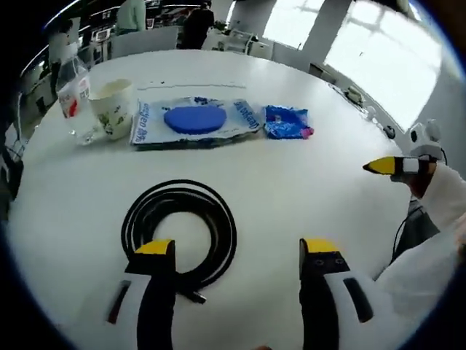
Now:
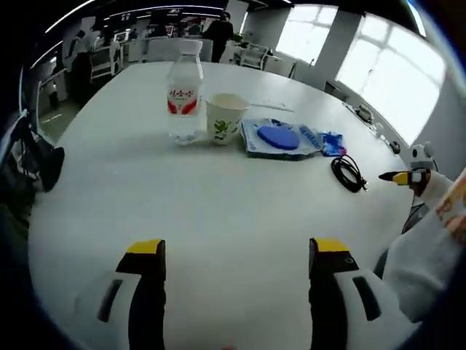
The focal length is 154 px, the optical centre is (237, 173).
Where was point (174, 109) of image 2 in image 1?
[65, 114]
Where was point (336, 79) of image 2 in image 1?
[325, 62]
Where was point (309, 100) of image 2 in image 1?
[277, 77]
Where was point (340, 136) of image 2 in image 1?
[305, 112]
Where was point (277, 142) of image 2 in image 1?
[183, 126]
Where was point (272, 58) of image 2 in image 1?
[257, 44]
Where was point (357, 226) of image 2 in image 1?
hidden
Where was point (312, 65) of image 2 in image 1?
[299, 49]
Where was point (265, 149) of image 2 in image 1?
[159, 137]
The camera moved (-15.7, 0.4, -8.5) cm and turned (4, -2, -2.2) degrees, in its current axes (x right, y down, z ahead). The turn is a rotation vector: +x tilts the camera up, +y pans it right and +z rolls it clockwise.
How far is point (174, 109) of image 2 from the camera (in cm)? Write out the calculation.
In image 1: (65, 114)
Lens distortion: too large to triangulate
Estimated depth ≈ 20.1 cm
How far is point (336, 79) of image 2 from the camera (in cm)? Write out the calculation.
In image 1: (325, 62)
Lens distortion: too large to triangulate
Estimated depth ≈ 193.6 cm
